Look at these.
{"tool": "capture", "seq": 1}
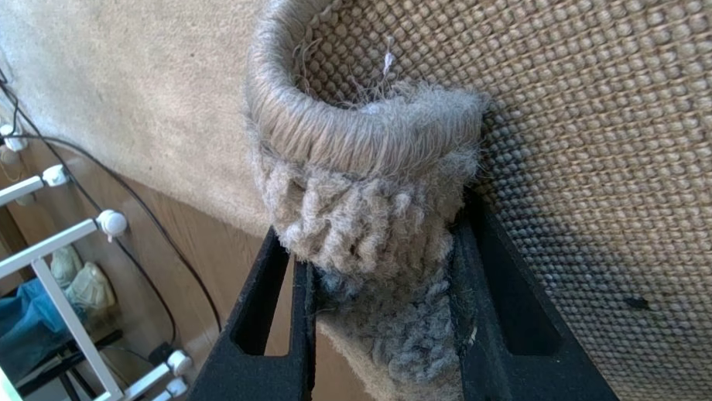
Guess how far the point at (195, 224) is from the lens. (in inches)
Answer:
around 28 in
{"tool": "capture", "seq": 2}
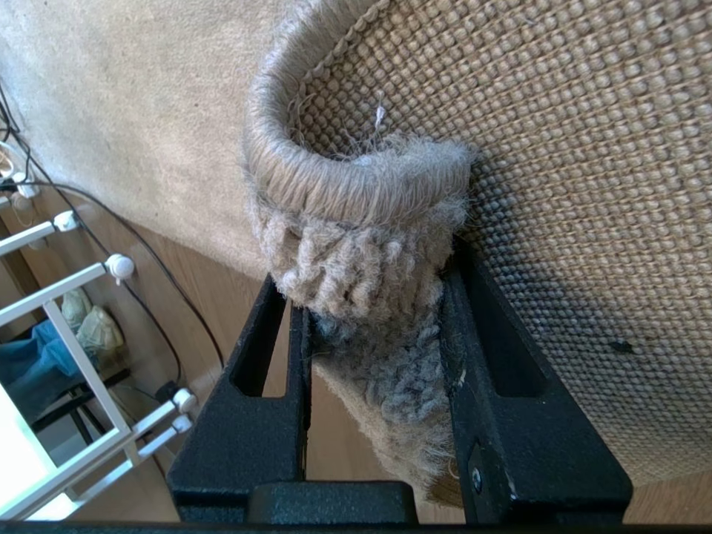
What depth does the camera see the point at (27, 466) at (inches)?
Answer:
around 38 in
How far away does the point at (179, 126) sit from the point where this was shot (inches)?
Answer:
around 20 in
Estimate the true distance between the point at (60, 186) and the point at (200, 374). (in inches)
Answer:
around 20 in
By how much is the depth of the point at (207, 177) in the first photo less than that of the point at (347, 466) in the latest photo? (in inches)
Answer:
6 in
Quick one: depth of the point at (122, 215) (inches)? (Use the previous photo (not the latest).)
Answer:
around 37 in
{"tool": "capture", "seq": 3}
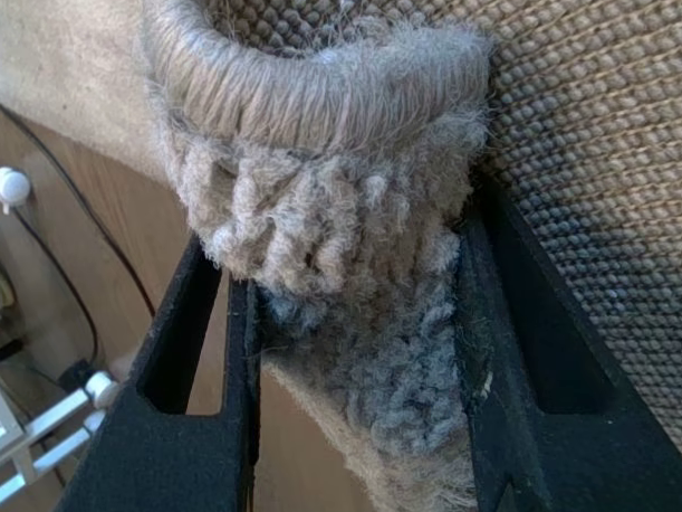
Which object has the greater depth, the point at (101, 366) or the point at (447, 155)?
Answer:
the point at (101, 366)
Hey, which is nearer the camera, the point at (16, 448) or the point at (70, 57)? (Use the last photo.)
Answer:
the point at (70, 57)
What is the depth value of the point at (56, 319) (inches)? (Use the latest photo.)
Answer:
around 46 in
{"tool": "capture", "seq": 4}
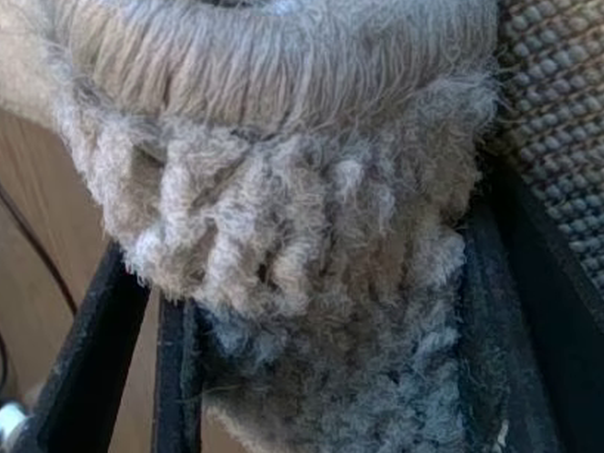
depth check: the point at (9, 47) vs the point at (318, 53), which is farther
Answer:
the point at (9, 47)
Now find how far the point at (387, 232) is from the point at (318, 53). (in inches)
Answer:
around 1 in
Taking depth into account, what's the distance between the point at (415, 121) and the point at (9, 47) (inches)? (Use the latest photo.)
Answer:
around 20 in
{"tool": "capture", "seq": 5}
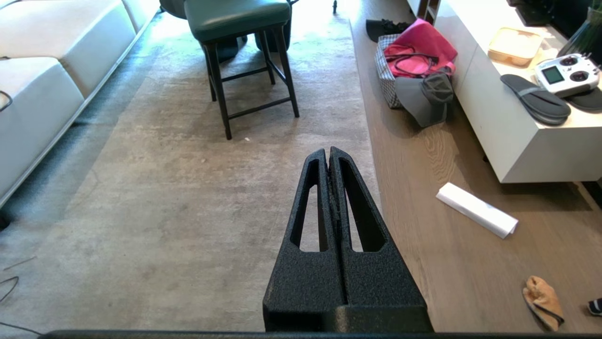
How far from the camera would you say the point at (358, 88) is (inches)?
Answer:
around 72 in
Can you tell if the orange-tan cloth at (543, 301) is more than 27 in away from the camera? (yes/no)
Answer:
yes
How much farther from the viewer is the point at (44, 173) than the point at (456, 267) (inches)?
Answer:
around 16 in
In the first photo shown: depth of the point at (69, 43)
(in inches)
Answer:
around 27 in
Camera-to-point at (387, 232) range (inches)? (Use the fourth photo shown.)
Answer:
around 5 in
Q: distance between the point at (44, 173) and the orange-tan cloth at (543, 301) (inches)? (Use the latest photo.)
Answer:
around 86 in
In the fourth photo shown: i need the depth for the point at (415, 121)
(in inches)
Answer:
around 5 in
